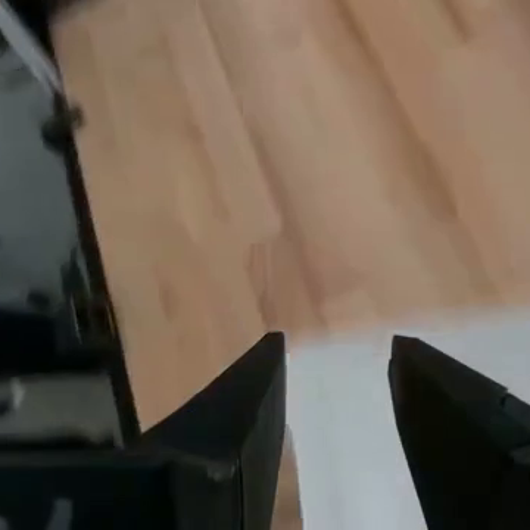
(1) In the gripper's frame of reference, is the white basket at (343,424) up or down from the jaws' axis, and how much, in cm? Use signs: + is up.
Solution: -18.2
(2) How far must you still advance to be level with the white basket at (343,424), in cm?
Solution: 20.1
